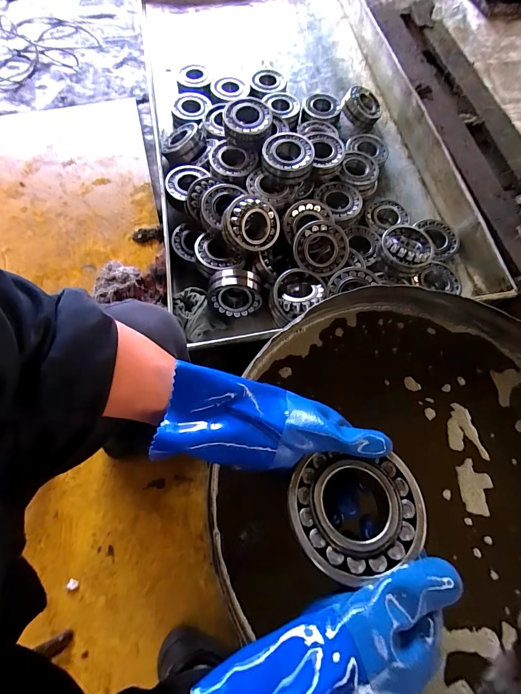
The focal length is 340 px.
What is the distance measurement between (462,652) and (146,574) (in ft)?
1.656

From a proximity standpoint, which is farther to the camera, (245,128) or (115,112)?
(115,112)

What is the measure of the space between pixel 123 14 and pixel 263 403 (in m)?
1.514

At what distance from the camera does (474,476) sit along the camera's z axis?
51.2cm

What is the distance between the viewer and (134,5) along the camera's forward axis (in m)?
1.032

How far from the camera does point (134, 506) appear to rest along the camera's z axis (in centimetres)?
71.1

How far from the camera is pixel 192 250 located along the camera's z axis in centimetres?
69.8

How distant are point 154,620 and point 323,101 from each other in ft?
3.778

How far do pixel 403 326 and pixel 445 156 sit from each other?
484mm

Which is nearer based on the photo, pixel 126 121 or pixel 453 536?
pixel 453 536

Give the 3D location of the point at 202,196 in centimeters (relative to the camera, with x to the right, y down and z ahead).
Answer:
(-11.4, -29.7, 63.8)

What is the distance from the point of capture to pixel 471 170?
0.821 meters

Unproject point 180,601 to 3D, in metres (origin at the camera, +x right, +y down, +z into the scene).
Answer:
(-0.146, 0.453, 0.674)

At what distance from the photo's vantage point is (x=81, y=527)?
2.271ft

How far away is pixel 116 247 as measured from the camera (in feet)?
2.779

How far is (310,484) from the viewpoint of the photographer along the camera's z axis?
0.324 m

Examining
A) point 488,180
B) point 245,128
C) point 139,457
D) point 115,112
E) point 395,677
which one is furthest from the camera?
point 115,112

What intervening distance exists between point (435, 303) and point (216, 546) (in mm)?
459

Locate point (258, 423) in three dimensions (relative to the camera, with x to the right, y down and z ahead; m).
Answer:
(-0.002, 0.064, 0.310)

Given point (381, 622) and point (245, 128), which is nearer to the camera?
point (381, 622)

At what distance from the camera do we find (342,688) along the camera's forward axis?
0.246m

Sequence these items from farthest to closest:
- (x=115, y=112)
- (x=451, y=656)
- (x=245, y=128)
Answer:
(x=115, y=112), (x=245, y=128), (x=451, y=656)

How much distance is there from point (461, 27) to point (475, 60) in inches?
7.28
